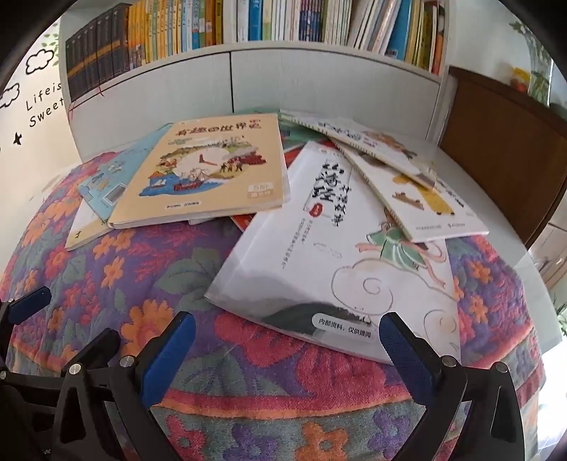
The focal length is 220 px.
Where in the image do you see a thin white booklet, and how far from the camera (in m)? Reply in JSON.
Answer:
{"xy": [422, 199], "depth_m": 0.215}

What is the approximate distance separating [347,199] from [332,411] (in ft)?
0.59

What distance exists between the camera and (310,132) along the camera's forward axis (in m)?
0.29

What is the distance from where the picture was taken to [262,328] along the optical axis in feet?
0.45

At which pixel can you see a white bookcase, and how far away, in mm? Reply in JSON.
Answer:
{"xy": [230, 78], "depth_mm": 345}

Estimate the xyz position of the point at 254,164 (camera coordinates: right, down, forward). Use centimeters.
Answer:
(-3.2, -9.1, 21.5)

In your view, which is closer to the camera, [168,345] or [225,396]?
[168,345]

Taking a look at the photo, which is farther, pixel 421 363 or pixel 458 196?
pixel 458 196

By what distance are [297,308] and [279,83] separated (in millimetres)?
448

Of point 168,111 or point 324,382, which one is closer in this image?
point 324,382

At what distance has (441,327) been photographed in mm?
130

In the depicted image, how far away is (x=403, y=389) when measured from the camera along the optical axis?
0.350 feet

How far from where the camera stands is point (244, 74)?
0.34 metres

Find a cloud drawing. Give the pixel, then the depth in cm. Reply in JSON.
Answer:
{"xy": [361, 286], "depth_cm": 15.1}

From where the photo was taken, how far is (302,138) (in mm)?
275

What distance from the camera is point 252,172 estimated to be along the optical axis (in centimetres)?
20.6

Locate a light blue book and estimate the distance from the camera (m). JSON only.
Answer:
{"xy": [103, 181], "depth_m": 0.234}

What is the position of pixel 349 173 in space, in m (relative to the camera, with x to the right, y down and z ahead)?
(0.072, -0.089, 0.231)

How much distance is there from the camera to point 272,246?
0.547 feet

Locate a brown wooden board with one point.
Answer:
(503,149)

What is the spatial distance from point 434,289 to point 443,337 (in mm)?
42

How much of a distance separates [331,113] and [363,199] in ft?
1.10
